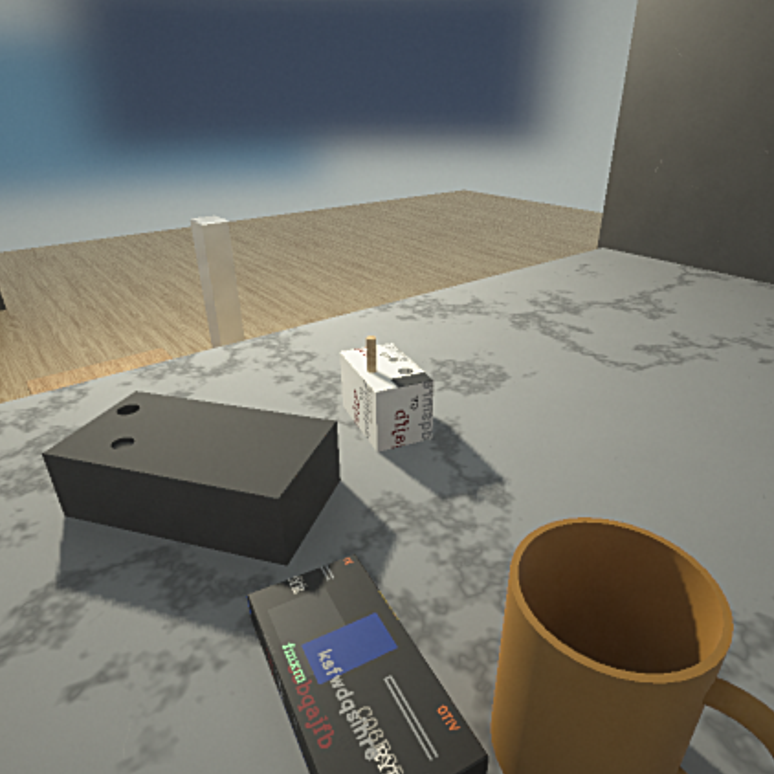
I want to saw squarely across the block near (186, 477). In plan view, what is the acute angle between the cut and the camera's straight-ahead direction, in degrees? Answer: Roughly 17 deg
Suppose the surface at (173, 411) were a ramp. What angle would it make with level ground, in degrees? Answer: Roughly 0 deg
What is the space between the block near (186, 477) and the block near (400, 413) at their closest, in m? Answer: Roughly 0.045m
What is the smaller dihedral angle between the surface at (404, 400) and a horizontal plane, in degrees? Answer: Roughly 90 deg
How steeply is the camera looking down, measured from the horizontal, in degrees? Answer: Roughly 27 deg
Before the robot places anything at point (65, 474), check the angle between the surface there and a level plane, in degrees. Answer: Roughly 90 deg
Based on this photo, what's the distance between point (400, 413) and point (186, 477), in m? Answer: Roughly 0.171m
